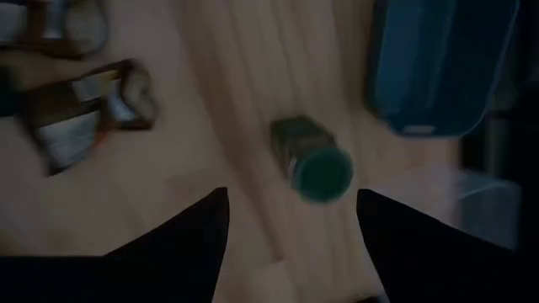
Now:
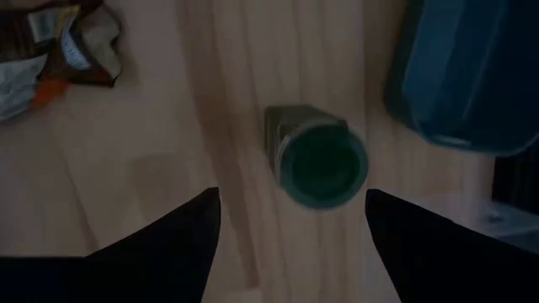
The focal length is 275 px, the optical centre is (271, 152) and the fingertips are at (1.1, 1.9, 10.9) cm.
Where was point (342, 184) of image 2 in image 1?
[337, 185]
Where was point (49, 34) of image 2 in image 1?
[94, 95]
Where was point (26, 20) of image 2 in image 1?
[71, 87]
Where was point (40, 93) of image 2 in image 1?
[97, 141]
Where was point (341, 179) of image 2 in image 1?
[336, 181]
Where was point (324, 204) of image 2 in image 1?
[326, 201]
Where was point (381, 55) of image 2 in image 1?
[356, 56]
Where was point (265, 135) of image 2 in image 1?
[272, 143]
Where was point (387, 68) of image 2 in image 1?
[362, 72]
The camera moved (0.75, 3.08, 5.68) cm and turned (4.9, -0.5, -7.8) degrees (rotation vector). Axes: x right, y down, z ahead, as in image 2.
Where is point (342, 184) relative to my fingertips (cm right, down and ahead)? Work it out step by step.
In image 1: (337, 185)
Lens distortion: small
Without the rotation = (337, 185) rotated by (-4.9, 0.5, 7.8) degrees = (334, 218)
Disparity in y = 218 − 184 = 34 px
Pixels from centre = 218 − 152 = 66 px
Depth = (focal length × move down − pixels from centre × move ahead) ÷ disparity = (275 × 3.08 − 66 × 5.68) ÷ 34 = (847 − 374.88) ÷ 34 = 472.12 ÷ 34 = 13.9 cm
Right of the camera = (x − centre x) × depth ÷ focal length = (342 − 271) × 13.9 ÷ 275 = 3.6 cm
Down from the camera = (y − centre y) × depth ÷ focal length = (184 − 152) × 13.9 ÷ 275 = 1.6 cm
From the fingertips = (right, down, depth) − fingertips = (3.6, 1.6, 13.9) − (1.1, 1.9, 10.9) = (2.5, -0.3, 3.0) cm
Would closing now pinch that exact spot? no
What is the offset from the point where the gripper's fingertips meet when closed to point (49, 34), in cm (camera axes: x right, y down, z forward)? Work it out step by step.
In image 1: (94, 95)
Lens distortion: small
Without the rotation = (94, 95) rotated by (-4.9, 0.5, 7.8) degrees = (108, 97)
Disparity in y = 97 − 34 = 63 px
Pixels from centre = 97 − 152 = -55 px
Depth = (focal length × move down − pixels from centre × move ahead) ÷ disparity = (275 × 3.08 − (-55) × 5.68) ÷ 63 = (847 − (-312.4)) ÷ 63 = 1159.4 ÷ 63 = 18.4 cm
Right of the camera ≈ -15.1 cm
Down from the camera ≈ -8.0 cm
From the fingertips = (right, down, depth) − fingertips = (-15.1, -8.0, 18.4) − (1.1, 1.9, 10.9) = (-16.2, -9.9, 7.5) cm
Would closing now pinch that exact spot? no
